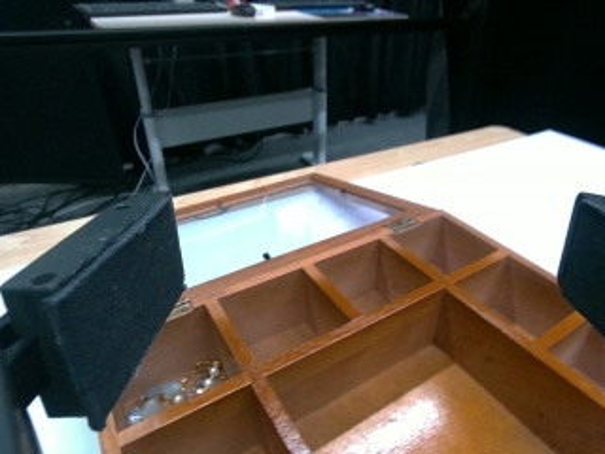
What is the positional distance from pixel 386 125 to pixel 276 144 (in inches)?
29.67

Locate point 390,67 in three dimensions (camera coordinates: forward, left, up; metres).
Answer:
(2.612, -0.572, 1.034)

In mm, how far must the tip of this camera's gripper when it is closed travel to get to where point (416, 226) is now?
212

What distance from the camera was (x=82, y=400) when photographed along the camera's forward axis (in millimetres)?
66

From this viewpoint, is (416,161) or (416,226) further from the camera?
(416,161)

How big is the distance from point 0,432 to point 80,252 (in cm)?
3.1

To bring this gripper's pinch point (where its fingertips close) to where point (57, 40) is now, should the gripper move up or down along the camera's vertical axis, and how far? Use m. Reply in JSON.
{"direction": "up", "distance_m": 0.424}

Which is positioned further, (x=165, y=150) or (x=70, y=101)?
(x=165, y=150)

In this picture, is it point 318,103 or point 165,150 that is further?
point 165,150

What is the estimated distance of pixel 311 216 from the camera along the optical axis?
0.408m

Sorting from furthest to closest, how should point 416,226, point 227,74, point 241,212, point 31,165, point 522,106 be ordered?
1. point 227,74
2. point 31,165
3. point 522,106
4. point 241,212
5. point 416,226

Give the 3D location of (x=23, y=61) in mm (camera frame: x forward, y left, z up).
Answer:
(1590, 1012, 604)

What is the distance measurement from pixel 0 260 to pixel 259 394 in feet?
1.134

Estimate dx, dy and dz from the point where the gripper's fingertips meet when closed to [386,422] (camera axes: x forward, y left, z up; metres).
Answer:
(0.115, -0.027, -0.107)

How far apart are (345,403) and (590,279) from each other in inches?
7.25

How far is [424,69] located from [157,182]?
1.919 metres

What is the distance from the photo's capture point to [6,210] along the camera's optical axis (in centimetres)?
189.3

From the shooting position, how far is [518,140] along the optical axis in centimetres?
60.3

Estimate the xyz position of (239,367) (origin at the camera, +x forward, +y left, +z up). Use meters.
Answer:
(0.208, 0.031, -0.070)

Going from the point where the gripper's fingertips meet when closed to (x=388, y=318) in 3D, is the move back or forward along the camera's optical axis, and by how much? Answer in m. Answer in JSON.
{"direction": "forward", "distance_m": 0.120}

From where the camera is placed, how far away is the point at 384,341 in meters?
0.238

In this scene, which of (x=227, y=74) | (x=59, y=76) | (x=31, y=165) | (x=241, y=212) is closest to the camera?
(x=241, y=212)

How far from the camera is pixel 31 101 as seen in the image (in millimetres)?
1675

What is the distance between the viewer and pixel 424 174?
19.84 inches

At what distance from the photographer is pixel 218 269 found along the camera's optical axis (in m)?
0.345

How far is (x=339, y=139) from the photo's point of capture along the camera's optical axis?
2462mm

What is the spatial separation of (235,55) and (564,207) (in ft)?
6.639
